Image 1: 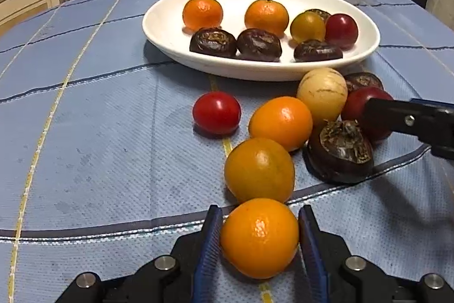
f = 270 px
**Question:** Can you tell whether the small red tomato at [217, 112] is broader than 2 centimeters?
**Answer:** Yes

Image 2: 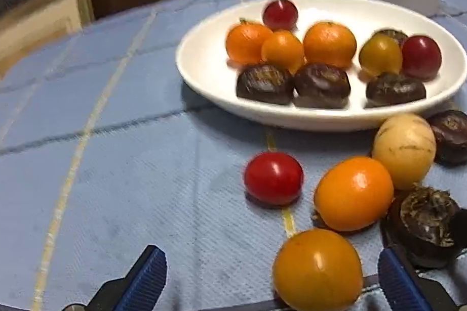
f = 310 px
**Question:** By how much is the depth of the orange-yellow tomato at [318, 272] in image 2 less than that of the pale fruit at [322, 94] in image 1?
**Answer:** 5.5 centimeters

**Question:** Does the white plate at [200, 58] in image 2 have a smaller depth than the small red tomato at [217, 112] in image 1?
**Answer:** No

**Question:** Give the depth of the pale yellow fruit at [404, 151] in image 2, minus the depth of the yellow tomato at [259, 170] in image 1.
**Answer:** 2.1 centimeters

